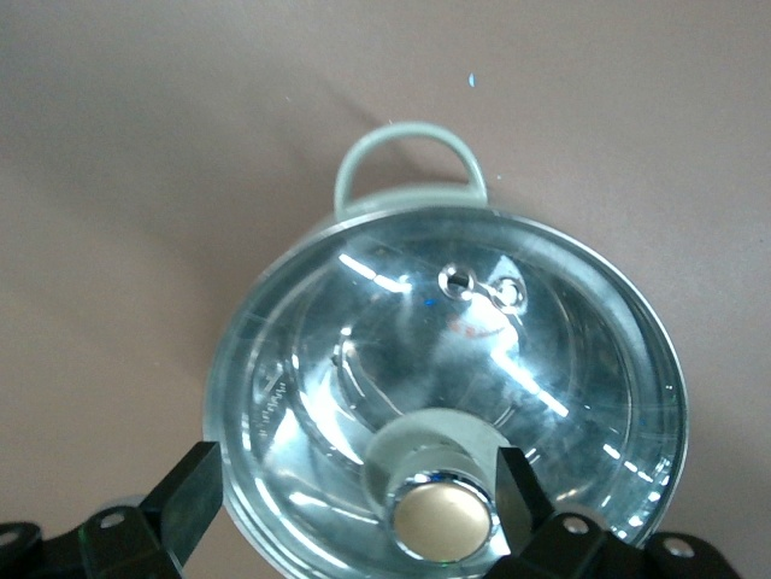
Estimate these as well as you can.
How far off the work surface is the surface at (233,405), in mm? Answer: 128mm
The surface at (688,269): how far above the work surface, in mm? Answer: 0mm
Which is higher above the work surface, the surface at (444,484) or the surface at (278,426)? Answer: the surface at (444,484)
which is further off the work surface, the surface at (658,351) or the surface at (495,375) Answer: the surface at (658,351)
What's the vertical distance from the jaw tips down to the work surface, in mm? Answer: 198mm
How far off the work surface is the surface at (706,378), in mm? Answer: 0mm
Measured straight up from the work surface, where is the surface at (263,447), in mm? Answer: 117mm
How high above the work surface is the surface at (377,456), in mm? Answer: 164mm
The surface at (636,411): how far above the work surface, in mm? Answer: 112mm
